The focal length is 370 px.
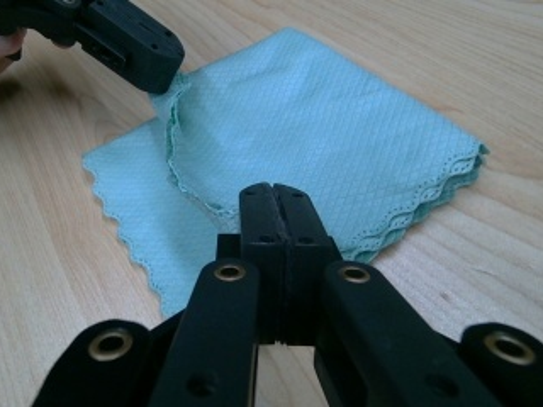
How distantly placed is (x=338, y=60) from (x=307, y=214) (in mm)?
118

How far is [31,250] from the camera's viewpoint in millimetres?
154

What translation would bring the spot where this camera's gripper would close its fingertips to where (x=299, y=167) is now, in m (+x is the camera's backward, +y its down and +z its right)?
(-0.037, -0.021, 0.012)

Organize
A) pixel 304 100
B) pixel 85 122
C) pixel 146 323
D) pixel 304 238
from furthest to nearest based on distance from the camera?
pixel 85 122 > pixel 304 100 > pixel 146 323 > pixel 304 238

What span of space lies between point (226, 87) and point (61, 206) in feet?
0.32

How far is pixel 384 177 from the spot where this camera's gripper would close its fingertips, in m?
0.05

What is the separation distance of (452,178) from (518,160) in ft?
0.12

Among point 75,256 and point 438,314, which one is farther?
point 75,256

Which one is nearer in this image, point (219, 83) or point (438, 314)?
point (438, 314)

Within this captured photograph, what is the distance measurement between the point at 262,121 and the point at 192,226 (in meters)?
0.06

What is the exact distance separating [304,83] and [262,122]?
0.093 ft

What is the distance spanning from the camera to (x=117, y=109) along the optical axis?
0.654 ft

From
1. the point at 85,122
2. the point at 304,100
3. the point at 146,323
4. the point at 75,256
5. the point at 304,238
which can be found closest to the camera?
the point at 304,238

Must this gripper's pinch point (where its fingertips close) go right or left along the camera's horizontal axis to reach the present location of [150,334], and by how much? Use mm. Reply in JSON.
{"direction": "left", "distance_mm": 18}

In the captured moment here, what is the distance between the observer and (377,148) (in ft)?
0.46

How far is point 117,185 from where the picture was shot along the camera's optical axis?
0.542 feet

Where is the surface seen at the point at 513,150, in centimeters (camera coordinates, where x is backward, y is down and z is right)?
(-15.3, -2.1, 9.5)

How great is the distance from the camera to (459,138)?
137 millimetres

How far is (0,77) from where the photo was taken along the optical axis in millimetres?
235

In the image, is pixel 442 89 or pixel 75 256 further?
pixel 442 89

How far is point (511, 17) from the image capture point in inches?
7.84

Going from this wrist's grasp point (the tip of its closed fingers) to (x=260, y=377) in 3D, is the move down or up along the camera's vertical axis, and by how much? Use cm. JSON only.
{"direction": "down", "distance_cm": 4.9}

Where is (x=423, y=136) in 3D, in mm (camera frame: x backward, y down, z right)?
(-136, -24, 54)

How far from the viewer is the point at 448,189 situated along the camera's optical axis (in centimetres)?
13.6

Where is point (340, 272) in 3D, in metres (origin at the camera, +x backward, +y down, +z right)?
(-0.072, 0.013, 0.013)

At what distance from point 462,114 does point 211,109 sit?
112 mm

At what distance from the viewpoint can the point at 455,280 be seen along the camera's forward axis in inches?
5.00
